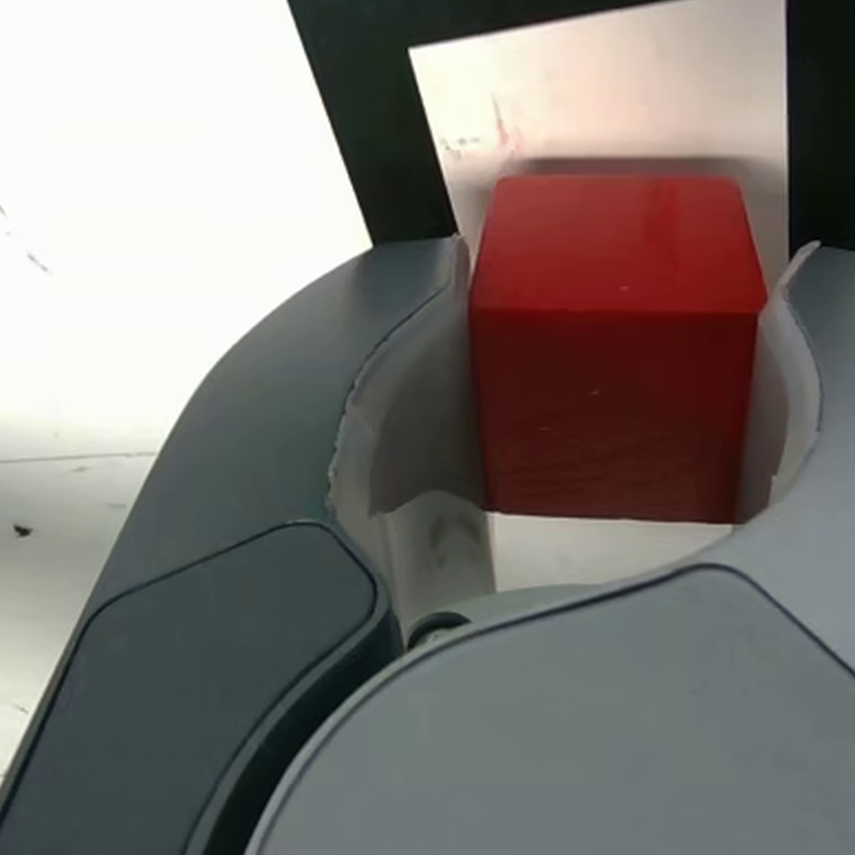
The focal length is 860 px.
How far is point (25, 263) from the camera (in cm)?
18.9
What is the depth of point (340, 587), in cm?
6.9
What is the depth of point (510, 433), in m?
0.125
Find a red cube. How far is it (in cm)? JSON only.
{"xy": [618, 298], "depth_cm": 11.4}
